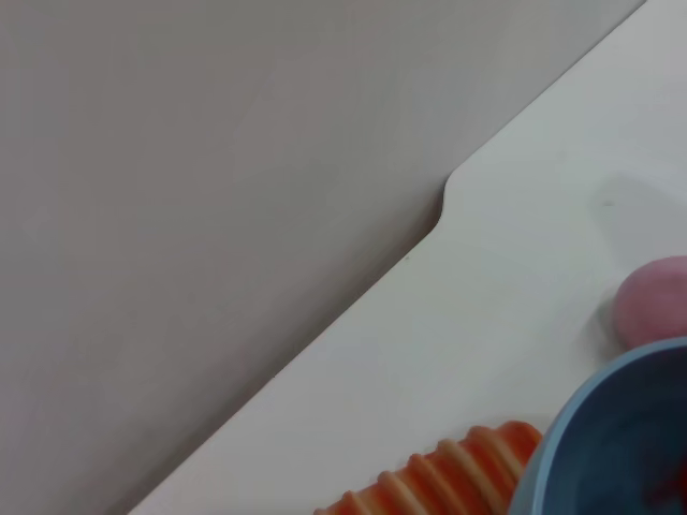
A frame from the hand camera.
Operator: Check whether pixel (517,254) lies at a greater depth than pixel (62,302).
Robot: yes
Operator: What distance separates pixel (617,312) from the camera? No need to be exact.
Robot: 35 centimetres
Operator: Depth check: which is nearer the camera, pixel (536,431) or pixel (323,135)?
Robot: pixel (536,431)
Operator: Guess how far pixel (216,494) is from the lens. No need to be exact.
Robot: 32 centimetres
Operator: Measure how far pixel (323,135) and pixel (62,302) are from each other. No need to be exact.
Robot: 15 centimetres
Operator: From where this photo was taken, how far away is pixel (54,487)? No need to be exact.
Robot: 31 centimetres
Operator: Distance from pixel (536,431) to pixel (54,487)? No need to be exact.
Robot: 23 centimetres
